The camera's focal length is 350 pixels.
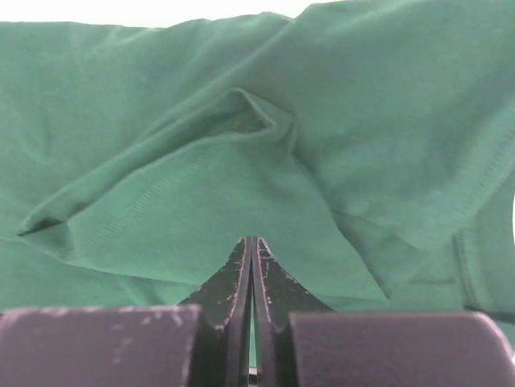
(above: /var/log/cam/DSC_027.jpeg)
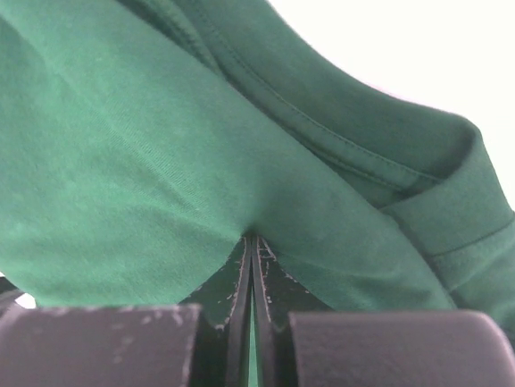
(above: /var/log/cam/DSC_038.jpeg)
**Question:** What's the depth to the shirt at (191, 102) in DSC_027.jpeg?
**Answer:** Somewhere near 6.8 inches.

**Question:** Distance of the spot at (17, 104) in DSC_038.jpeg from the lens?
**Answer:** Somewhere near 5.7 inches.

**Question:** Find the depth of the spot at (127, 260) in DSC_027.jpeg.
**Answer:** 8.7 inches from the camera.

